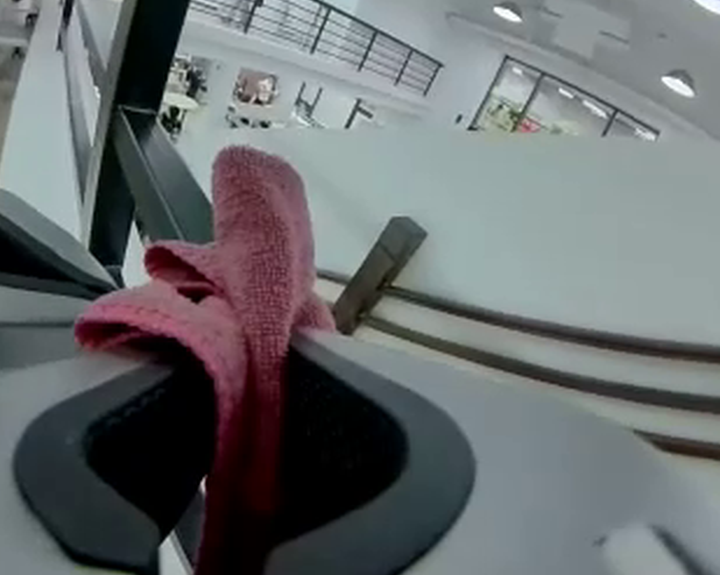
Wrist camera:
How far into the scene is point (429, 161), counting from the camera?
Answer:
1.46 m
How far is point (332, 57) from me, looking through this camera?
Answer:
4.62 m
Along the viewing direction, how far away is point (133, 47)?
Answer:
0.16 m
Please determine how far apart point (332, 57) and point (229, 334) are.
Answer:
5.72 m
Quick one: depth of point (343, 192)?
Answer:
1.77 m
Which is nearest the camera out of point (353, 5) and point (229, 334)?
Answer:
point (229, 334)
What depth does the camera see point (562, 348) at?
Answer:
1.27 m
